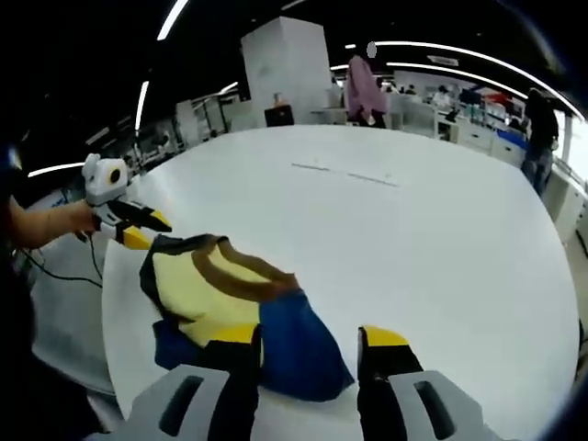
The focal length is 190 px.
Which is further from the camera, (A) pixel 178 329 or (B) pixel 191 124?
(B) pixel 191 124

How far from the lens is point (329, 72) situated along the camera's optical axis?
2.47 metres

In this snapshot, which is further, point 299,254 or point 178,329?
point 299,254

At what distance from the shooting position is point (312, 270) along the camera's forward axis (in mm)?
217

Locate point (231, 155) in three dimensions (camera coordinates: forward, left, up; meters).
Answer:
(0.715, 0.296, 0.333)

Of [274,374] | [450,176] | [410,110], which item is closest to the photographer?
[274,374]

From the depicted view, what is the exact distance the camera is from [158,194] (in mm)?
593

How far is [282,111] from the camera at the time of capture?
228.5 cm

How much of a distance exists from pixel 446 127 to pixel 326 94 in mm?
1552

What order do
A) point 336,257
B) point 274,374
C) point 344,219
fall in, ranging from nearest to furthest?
point 274,374
point 336,257
point 344,219

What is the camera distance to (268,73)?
7.362ft

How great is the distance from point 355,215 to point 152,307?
0.33 metres

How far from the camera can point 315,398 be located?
0.10 metres

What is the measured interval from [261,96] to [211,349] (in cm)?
354.9

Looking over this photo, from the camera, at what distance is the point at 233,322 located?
0.417ft

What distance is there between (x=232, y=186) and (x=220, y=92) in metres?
5.08

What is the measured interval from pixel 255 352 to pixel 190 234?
312 millimetres

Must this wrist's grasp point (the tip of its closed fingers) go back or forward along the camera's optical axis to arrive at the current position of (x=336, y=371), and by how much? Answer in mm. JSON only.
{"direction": "back", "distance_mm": 23}

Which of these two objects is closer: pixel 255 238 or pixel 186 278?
pixel 186 278

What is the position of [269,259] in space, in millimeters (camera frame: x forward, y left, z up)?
(238, 42, -28)

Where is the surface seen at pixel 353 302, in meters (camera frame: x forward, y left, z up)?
(0.179, -0.048, -0.065)

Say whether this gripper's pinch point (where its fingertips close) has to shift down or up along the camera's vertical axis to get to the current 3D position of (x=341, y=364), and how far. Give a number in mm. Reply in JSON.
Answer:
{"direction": "down", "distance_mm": 29}

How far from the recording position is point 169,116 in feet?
11.44

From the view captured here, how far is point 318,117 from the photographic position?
2506 mm

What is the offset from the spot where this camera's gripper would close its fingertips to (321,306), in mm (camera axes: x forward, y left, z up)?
(54, -5, -13)

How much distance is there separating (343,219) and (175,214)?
39.7cm

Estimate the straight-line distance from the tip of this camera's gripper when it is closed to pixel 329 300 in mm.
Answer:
60
